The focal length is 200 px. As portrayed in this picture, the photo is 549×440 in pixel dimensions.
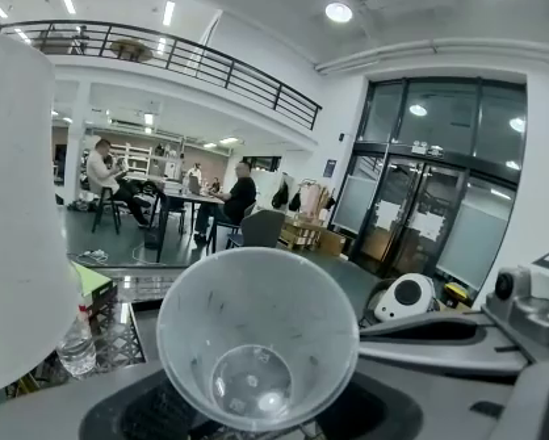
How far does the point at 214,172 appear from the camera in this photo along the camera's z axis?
5135 millimetres

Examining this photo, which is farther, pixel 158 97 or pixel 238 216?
pixel 158 97

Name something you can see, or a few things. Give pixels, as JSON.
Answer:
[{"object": "cup", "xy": [258, 339]}]

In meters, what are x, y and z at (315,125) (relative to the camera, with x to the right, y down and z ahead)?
(1.132, -2.560, 5.309)

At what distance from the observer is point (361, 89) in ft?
14.544

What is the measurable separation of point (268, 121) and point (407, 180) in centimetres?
316.5

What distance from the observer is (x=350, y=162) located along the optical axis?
4.801 m

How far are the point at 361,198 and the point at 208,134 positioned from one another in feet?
12.746

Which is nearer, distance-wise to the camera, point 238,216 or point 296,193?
point 238,216

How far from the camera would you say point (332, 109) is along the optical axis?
4.967 m

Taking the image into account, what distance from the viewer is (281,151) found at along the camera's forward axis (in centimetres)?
589.2

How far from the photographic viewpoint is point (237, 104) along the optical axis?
12.951 ft

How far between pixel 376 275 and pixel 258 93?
462.8cm

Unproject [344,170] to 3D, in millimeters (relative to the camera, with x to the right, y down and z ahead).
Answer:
(1675, -1215, 4766)

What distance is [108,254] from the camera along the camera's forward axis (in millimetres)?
1628

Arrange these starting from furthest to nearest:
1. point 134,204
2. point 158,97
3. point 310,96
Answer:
1. point 310,96
2. point 158,97
3. point 134,204

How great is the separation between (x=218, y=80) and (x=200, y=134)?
1305 mm

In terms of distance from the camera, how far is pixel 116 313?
32.4 centimetres
